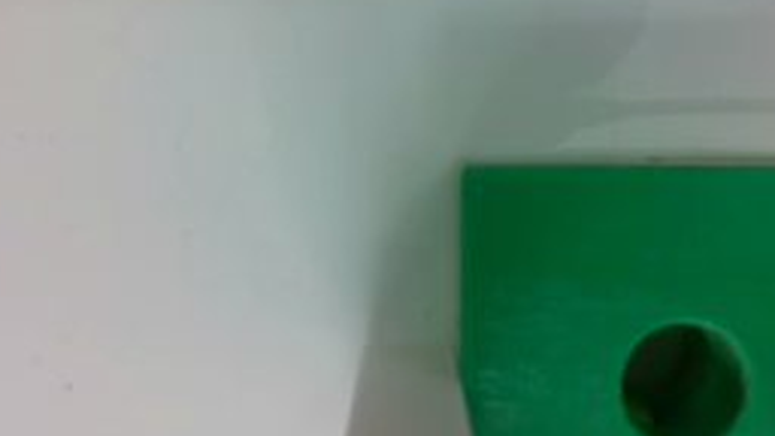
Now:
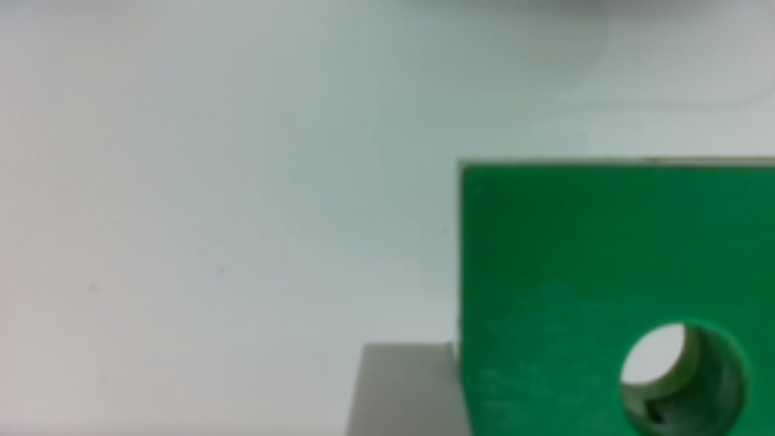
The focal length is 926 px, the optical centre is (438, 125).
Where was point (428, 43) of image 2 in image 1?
[397, 19]
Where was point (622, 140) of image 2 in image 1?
hidden
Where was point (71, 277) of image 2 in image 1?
out of view
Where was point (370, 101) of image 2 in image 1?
[309, 108]
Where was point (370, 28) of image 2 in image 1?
out of view
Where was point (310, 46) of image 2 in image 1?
[212, 24]
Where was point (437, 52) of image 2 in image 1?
[411, 33]
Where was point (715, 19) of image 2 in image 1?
out of view
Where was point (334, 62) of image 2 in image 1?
[251, 48]
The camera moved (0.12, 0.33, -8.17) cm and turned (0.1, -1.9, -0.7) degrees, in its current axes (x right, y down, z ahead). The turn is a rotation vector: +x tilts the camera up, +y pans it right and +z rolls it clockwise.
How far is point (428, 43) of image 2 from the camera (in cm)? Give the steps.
In image 1: (397, 19)
Lens distortion: small
Without the rotation = (397, 19) rotated by (-0.1, 1.9, 0.7) degrees = (429, 20)
Disparity in y = 20 - 43 = -23 px
Pixels from centre = 20 - 125 = -105 px
Depth = (focal length * move down - pixels from centre * move ahead) / disparity = (926 * 0.33 - (-105) * (-8.17)) / (-23) = (305.58 - 857.85) / (-23) = -552.27 / (-23) = 24.0 cm
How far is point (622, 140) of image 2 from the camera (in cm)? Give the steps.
In image 1: hidden, so can't triangulate
Estimated depth ~ 23.6 cm
